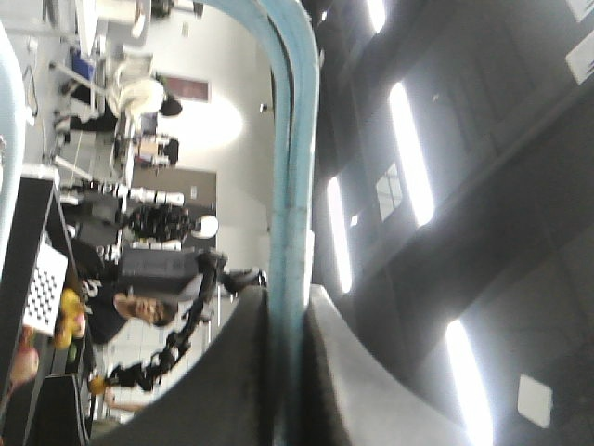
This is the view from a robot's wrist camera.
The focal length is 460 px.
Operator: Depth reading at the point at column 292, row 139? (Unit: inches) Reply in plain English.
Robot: Along the camera's viewing axis, the point at column 292, row 139 is 3.8 inches out.
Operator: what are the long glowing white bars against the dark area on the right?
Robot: They're ceiling light fixtures, switched on.
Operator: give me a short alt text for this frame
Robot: A tilted view of a busy indoor workspace with bright ceiling lights and a pale blue curved strip up close.
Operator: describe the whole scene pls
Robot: The camera is tilted sideways in an indoor workspace, with long bright lights on a dark ceiling at the right. A pale blue curved strip crosses the view up close, and there is a person with dark hair among equipment and furniture on the left. A white board with a pattern of black dots is also on the left, next to some yellow and red items.
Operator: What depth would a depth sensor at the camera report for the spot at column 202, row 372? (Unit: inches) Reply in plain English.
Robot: The range from the camera to the spot at column 202, row 372 is 3.0 inches.
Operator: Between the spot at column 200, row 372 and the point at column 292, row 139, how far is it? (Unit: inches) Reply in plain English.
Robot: A straight line from the point at column 292, row 139 to the spot at column 200, row 372 would be 1.9 inches long.
